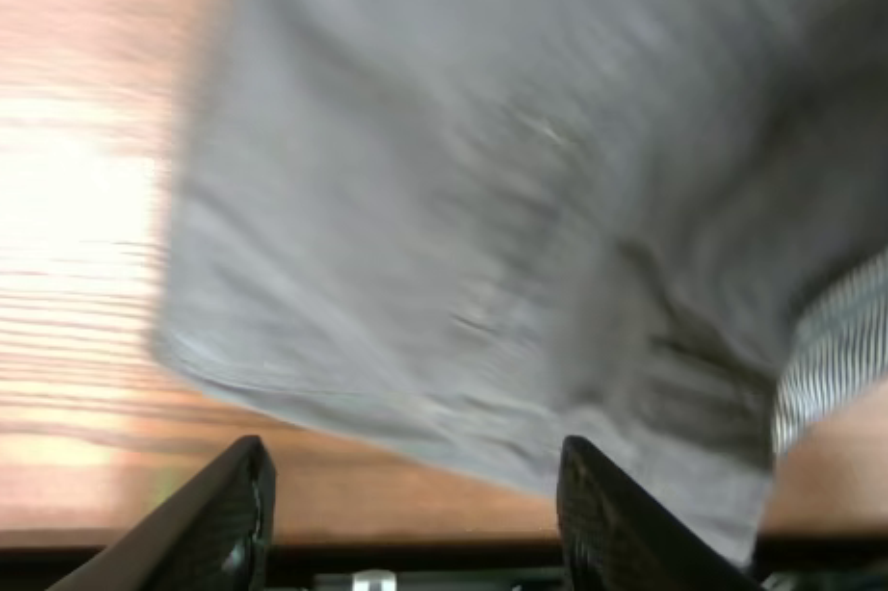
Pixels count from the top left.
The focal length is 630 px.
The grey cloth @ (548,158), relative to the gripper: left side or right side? Right
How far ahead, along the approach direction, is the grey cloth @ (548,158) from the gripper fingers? Approximately 0.150 metres
